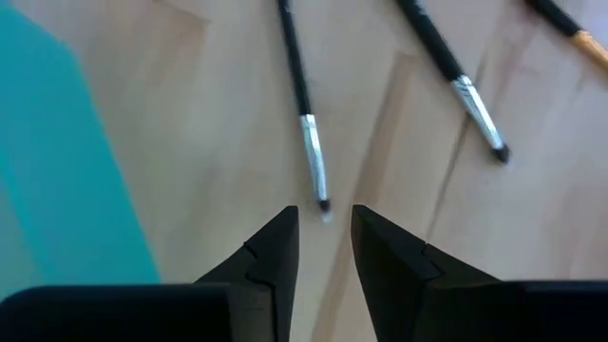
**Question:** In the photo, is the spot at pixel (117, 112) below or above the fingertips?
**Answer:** above

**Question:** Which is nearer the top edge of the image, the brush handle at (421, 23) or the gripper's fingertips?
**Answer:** the brush handle at (421, 23)

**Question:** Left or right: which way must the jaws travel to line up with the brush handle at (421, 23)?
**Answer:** right

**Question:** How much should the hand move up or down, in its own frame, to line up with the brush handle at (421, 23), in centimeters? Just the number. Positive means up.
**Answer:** 6.9

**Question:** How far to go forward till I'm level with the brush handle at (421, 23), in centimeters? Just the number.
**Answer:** 6.1

